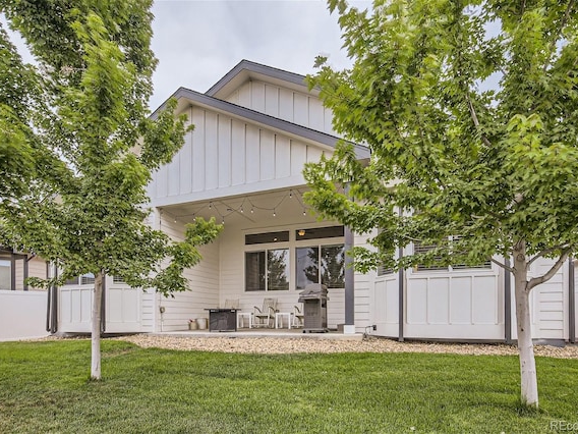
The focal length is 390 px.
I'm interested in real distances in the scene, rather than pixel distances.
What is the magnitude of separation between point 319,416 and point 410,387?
1380 millimetres

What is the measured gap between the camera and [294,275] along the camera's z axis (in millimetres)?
11508

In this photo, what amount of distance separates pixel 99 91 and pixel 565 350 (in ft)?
25.9

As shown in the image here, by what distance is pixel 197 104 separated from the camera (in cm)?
969

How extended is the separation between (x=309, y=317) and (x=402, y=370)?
12.6 ft

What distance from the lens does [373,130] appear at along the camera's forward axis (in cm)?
303

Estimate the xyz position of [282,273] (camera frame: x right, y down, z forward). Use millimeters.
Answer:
(-199, 1714, 11751)

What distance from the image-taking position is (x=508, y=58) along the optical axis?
11.2 feet

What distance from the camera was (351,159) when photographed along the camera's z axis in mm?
3643

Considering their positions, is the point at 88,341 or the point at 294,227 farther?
the point at 294,227

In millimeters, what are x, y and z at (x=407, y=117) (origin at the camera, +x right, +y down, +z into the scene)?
(919, -769, 2993)

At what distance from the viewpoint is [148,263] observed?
4.88 m

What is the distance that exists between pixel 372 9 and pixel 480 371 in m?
4.40

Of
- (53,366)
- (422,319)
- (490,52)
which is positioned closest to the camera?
(490,52)

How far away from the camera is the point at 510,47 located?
325 centimetres

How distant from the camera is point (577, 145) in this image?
2996 millimetres

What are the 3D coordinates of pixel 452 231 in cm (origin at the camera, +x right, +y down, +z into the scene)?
(142, 13, 336)

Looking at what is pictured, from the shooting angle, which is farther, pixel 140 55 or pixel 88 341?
pixel 88 341

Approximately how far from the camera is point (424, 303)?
7481 millimetres

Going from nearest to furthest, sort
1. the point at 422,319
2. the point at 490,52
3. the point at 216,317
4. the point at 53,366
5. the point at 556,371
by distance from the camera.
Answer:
the point at 490,52, the point at 556,371, the point at 53,366, the point at 422,319, the point at 216,317

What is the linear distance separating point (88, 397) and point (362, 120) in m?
3.98

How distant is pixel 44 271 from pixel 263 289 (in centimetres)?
965

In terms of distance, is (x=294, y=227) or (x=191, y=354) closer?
(x=191, y=354)
